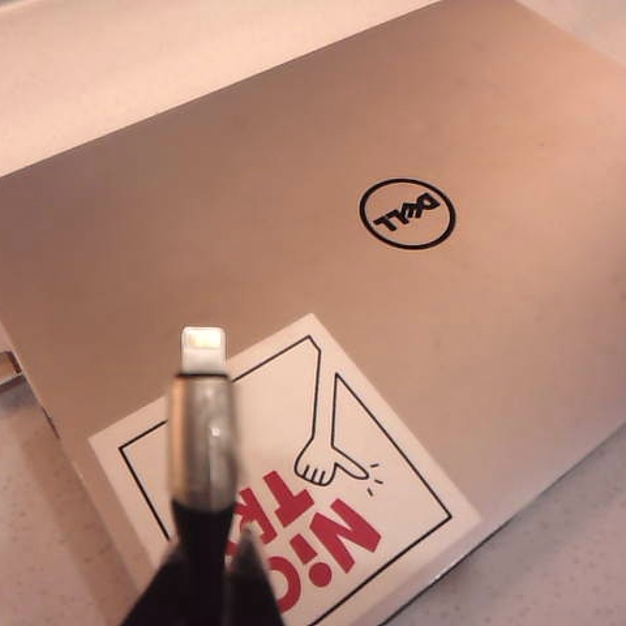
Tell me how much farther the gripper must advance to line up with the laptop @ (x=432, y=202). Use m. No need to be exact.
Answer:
approx. 0.18 m
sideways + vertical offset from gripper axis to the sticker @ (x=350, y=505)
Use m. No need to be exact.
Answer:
right 0.03 m, down 0.06 m
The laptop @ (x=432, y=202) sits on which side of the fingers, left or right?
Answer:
right
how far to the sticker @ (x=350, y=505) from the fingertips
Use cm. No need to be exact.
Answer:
approx. 10 cm
